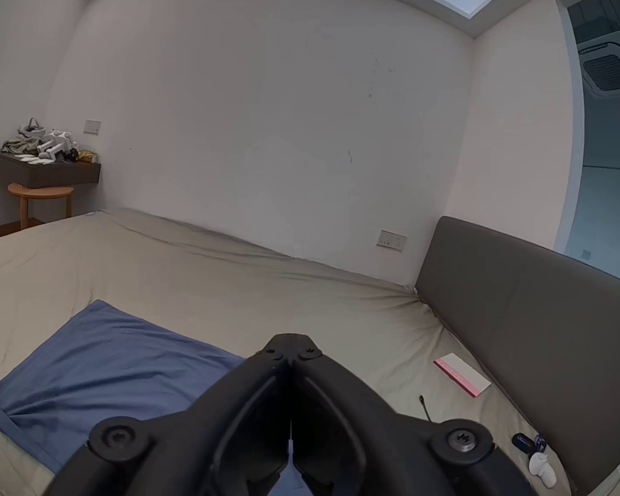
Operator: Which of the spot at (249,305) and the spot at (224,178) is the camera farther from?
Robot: That's the spot at (224,178).
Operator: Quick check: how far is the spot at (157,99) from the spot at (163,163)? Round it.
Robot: Around 43 cm.
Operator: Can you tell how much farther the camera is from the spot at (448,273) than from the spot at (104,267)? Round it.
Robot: About 51 cm.
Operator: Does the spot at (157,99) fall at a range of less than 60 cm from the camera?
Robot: no
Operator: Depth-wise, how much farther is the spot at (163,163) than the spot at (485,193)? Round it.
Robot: Looks like 21 cm.
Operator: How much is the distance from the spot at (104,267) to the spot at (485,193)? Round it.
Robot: That's roughly 172 cm.
